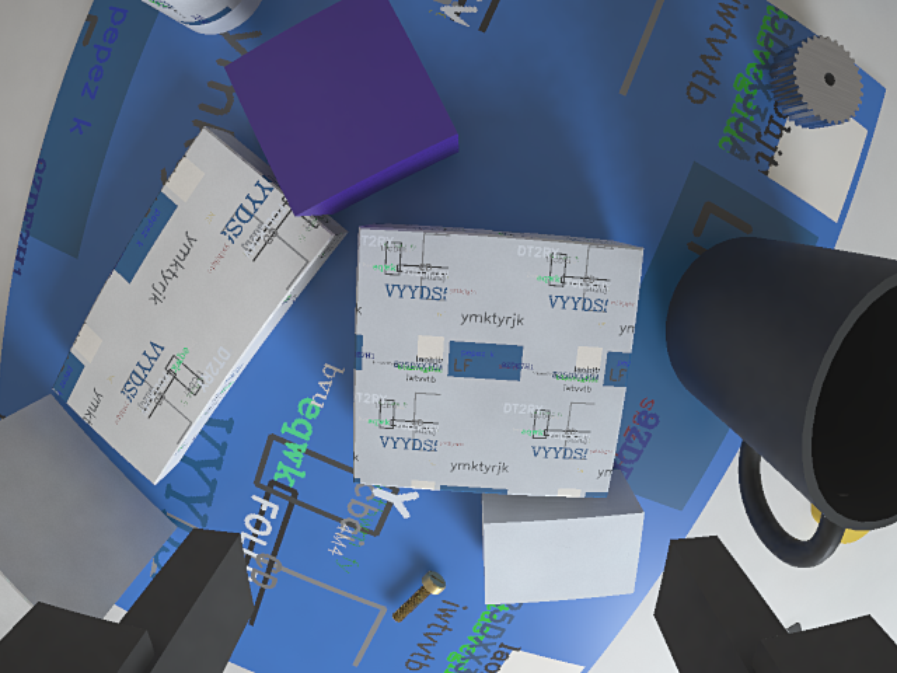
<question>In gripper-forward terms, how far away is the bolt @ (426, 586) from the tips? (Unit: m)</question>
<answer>0.133 meters.</answer>
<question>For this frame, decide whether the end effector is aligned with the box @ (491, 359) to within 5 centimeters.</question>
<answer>Yes.</answer>
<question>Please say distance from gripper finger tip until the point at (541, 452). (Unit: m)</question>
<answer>0.106 meters.</answer>
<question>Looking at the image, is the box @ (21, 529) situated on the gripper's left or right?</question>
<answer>Left.</answer>
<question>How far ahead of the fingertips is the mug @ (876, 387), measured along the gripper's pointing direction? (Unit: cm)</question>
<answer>8.3 centimeters.</answer>
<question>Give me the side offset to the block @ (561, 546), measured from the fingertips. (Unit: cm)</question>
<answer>4.1 centimeters to the right.</answer>
